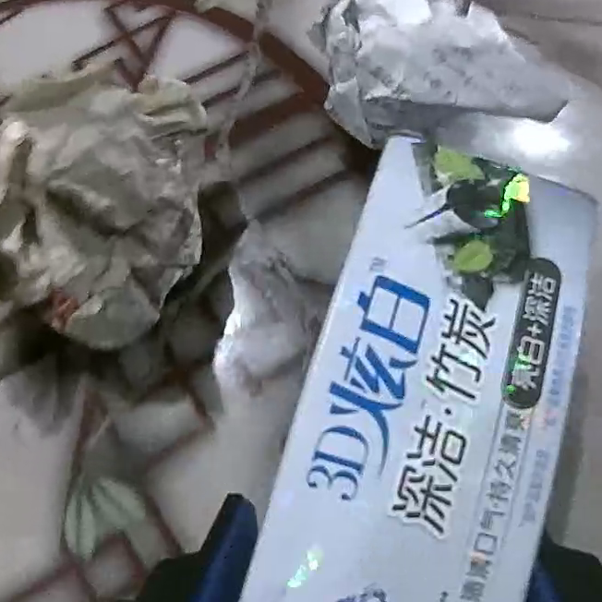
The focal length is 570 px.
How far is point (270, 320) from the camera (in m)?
0.164
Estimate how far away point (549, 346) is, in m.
0.101
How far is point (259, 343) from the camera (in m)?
0.162
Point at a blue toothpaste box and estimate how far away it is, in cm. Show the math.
Pixel: (384, 588)
Endpoints: (276, 479), (534, 556)
Size in the image = √((534 − 276)² + (556 − 479)²) = 269 px
Real size ≈ 4.5 cm
Distance = focal length × real size / size in the image = 570 × 4.5 / 269 = 9.5 cm
